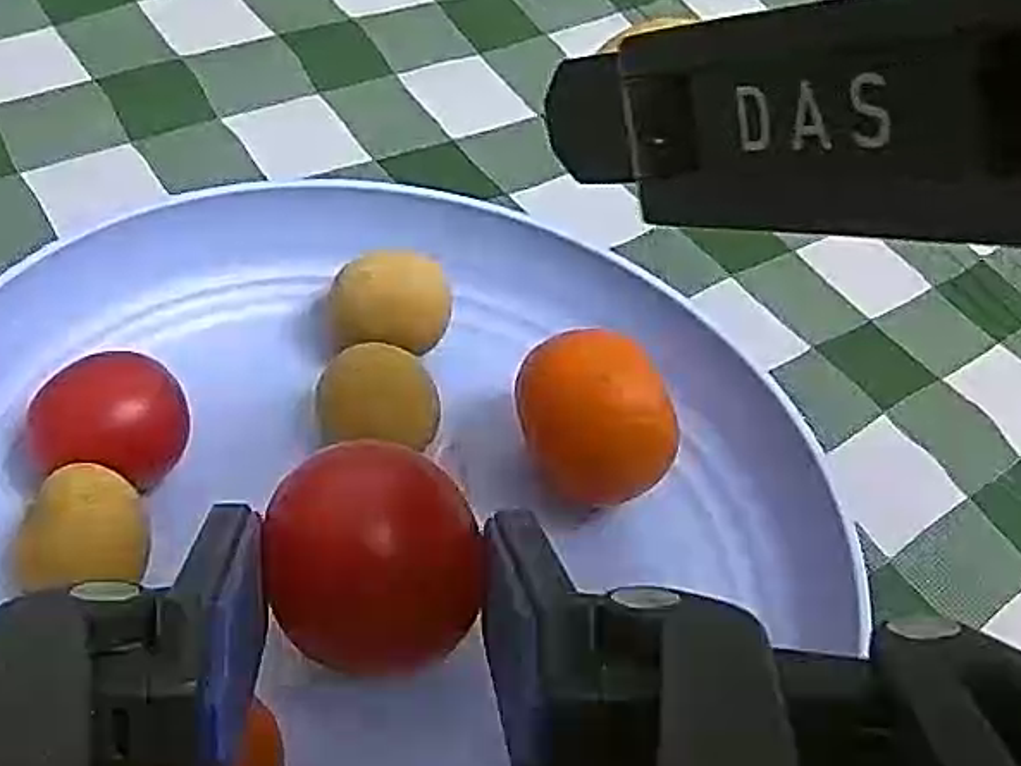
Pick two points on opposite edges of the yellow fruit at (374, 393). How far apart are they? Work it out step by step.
Actual span ≈ 2.5 cm
Endpoints: (317, 389), (437, 398)
Span in the image = √((437 - 317)² + (398 - 389)²) = 120 px
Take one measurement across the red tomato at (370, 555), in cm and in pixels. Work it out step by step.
Actual span ≈ 2.7 cm
Endpoints: (357, 443), (385, 672)
Span in the image = √((385 - 357)² + (672 - 443)²) = 231 px
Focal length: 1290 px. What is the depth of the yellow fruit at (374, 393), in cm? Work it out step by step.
Distance from the camera = focal length · actual span / span in the image = 1290 · 2.5 / 120 = 26.9 cm
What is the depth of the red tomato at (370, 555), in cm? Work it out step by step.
Distance from the camera = focal length · actual span / span in the image = 1290 · 2.7 / 231 = 15.1 cm
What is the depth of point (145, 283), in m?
0.29
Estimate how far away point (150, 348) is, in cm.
28.9
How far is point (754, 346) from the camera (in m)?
0.32
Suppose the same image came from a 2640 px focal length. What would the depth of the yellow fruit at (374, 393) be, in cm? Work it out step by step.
Distance from the camera = focal length · actual span / span in the image = 2640 · 2.5 / 120 = 55.0 cm
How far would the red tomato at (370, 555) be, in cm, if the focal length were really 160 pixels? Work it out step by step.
Distance from the camera = focal length · actual span / span in the image = 160 · 2.7 / 231 = 1.9 cm
